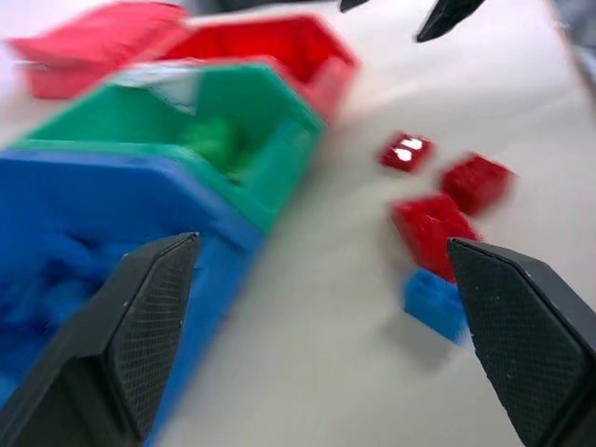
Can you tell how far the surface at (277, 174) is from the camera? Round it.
23 centimetres.
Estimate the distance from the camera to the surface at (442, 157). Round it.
28 centimetres.
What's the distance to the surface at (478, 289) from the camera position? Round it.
9 centimetres.
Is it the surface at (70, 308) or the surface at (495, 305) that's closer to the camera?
The surface at (495, 305).
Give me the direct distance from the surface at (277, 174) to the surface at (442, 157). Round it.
13 centimetres.
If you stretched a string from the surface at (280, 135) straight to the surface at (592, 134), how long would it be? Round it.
23 centimetres.
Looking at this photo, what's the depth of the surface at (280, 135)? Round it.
25 centimetres.
